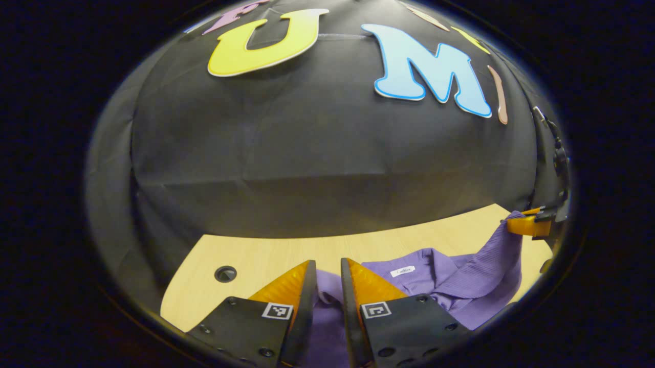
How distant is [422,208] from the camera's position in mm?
418

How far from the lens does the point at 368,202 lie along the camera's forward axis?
1.289 ft

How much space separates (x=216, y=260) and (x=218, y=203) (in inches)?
7.05

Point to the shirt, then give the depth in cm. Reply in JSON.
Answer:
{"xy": [435, 276], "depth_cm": 24.5}

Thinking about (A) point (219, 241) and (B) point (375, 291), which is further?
(A) point (219, 241)

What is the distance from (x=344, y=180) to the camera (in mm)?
367

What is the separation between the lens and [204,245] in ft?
1.143

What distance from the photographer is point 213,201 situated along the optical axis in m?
0.382

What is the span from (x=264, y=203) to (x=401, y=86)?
0.466 meters

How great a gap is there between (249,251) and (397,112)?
0.522 m

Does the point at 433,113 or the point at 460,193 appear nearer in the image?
the point at 433,113

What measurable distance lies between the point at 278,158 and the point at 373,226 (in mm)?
321

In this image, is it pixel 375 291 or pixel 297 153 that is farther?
pixel 297 153

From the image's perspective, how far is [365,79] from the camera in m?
0.285

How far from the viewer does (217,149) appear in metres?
0.335

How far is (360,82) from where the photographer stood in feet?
0.947

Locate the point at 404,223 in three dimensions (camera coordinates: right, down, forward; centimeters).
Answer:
(22.8, 12.3, 43.8)

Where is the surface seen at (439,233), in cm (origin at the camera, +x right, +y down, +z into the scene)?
(33.9, 16.0, 39.3)
